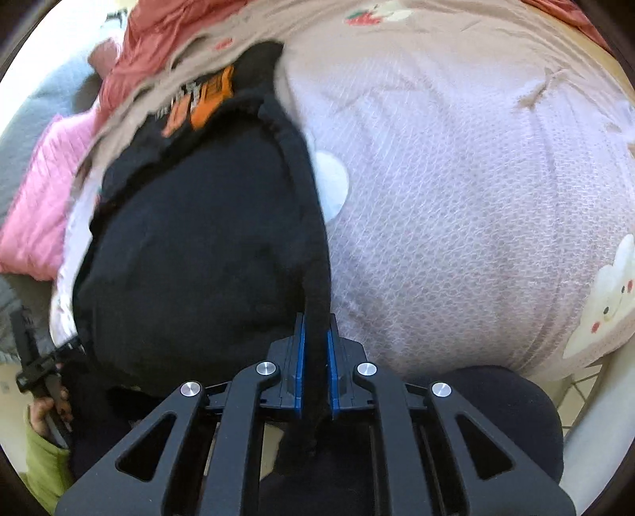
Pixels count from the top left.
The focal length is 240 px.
point (x=229, y=230) observed depth = 16.1 cm.
depth at point (x=356, y=151) = 14.3 cm.
farther object (point (x=171, y=99) | point (x=292, y=412)) = Point (x=171, y=99).
